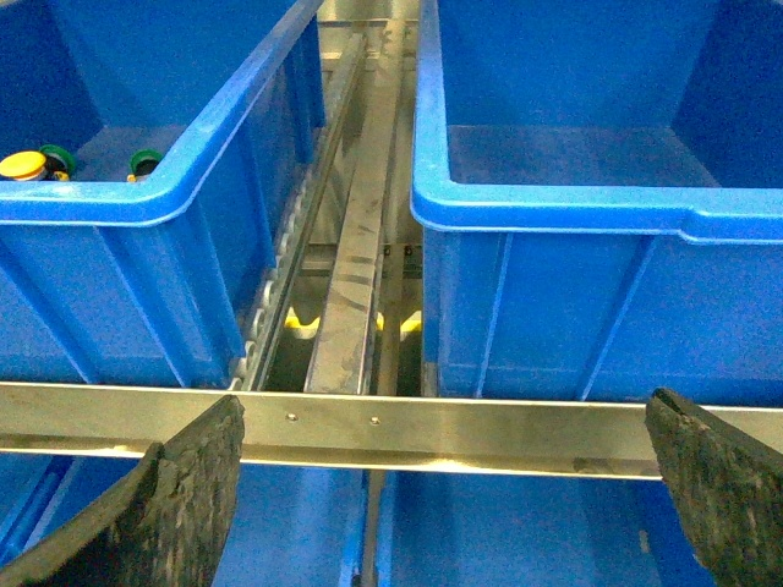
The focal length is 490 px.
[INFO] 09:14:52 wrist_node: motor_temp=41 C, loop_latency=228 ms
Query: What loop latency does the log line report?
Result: 228 ms
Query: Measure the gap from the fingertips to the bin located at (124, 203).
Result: 18.5 centimeters
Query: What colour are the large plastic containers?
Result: Bright blue
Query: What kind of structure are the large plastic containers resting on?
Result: A metal rack or frame
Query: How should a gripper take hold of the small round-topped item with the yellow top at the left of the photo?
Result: Reach in from above, clear of the container's rim, and close gently around its sides.
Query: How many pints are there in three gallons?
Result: There are 24 pints in three gallons.
